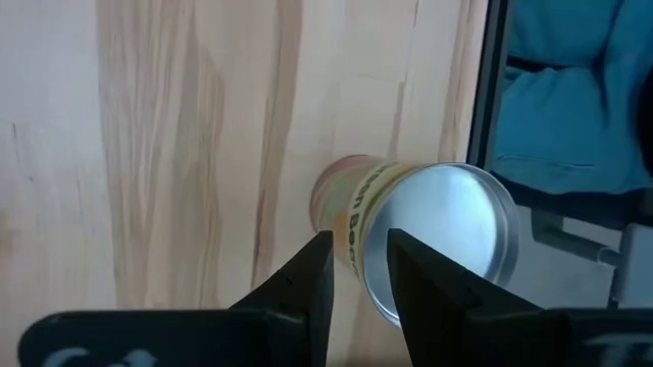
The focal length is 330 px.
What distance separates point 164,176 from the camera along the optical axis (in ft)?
0.617

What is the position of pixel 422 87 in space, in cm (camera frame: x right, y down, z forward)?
(6.3, -6.7, 22.2)

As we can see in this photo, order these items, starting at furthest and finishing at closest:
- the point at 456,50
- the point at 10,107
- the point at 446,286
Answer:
the point at 456,50 > the point at 10,107 > the point at 446,286

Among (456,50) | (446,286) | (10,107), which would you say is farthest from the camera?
(456,50)

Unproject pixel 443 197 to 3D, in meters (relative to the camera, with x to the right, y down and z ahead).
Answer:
(0.045, 0.004, 0.132)

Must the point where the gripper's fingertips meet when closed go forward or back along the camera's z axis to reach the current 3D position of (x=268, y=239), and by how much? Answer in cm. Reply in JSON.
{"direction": "forward", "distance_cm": 9.9}

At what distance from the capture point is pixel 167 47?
0.179m

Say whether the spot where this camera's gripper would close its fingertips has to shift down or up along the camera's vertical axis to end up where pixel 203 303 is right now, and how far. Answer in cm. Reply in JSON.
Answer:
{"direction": "down", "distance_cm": 5.3}

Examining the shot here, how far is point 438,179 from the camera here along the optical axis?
131 mm

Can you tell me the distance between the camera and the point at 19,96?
0.541 ft

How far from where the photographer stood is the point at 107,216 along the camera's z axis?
18.3 centimetres

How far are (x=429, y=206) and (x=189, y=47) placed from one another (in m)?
0.154

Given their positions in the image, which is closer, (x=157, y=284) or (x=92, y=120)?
(x=92, y=120)

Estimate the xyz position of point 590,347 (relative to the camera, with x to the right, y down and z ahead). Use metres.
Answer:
(0.029, 0.018, 0.036)

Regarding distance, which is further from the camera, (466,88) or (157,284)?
(466,88)

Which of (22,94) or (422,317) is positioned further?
(22,94)

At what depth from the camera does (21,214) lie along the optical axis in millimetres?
172

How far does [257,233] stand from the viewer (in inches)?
8.14

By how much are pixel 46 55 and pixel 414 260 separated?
0.665 ft

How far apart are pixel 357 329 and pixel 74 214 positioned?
0.190 m

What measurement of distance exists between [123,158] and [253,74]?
0.282 ft

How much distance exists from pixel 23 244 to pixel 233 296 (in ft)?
0.374

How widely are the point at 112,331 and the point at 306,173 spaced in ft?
0.577

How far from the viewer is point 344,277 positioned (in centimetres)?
22.8

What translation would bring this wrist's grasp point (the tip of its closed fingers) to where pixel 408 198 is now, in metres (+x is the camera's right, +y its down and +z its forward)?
(0.021, -0.015, 0.019)

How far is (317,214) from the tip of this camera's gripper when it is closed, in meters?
0.083

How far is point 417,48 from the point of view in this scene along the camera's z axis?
217 millimetres
